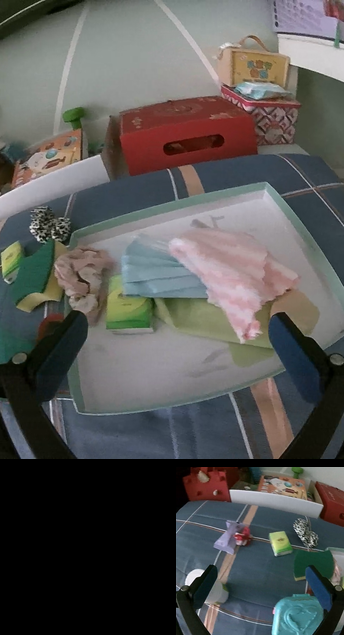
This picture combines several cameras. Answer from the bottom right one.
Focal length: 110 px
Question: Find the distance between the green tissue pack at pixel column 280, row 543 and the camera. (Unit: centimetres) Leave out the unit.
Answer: 27.0

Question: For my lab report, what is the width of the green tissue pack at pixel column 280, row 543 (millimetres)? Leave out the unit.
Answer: 51

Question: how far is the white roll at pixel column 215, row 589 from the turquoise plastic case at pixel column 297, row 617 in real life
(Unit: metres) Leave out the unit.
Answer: 0.135

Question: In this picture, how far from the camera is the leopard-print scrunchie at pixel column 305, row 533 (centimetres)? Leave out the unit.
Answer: 28.5

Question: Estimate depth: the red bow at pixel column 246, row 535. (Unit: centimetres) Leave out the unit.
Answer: 27.5

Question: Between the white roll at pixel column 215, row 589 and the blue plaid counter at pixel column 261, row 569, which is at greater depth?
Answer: blue plaid counter

